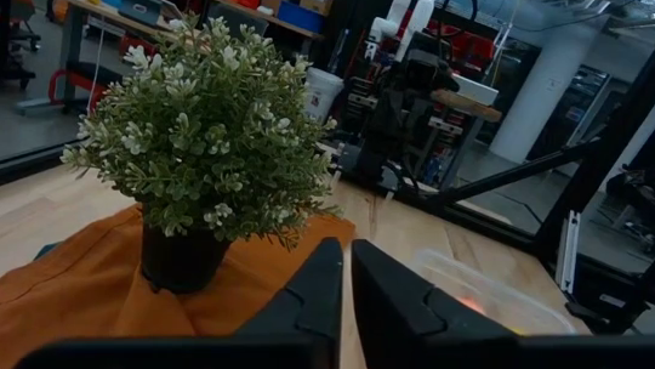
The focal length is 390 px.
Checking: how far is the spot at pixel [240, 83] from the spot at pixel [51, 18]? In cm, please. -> 490.9
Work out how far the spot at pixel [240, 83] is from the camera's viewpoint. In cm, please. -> 25.7
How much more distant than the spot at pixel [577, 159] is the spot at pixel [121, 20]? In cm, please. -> 140.7
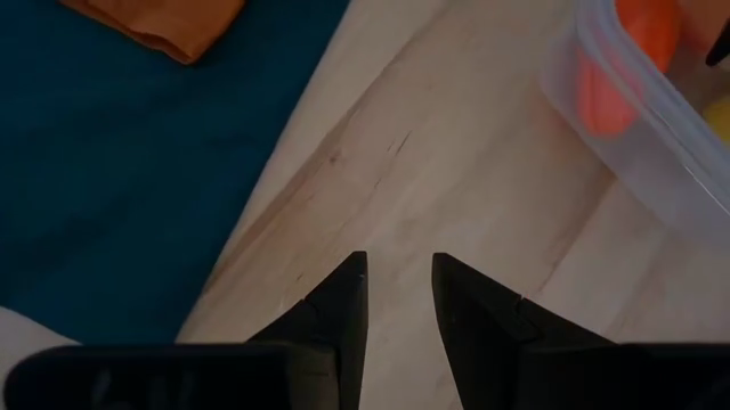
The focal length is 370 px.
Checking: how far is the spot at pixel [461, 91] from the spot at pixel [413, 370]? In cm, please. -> 14.6
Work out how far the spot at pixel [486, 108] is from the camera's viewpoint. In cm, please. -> 19.8
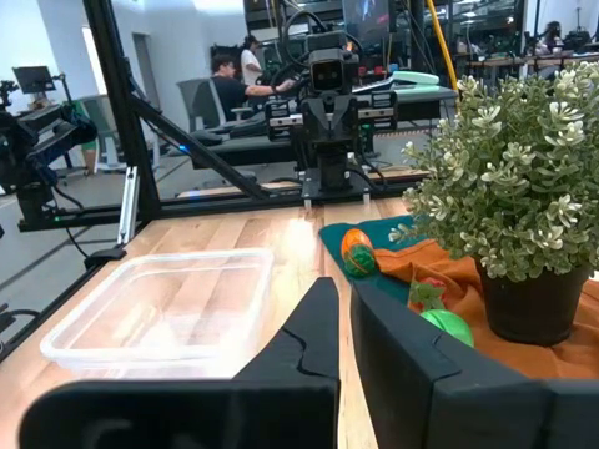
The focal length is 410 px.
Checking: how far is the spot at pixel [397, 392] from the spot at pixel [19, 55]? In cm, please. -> 476.0
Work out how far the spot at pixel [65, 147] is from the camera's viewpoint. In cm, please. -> 77.3
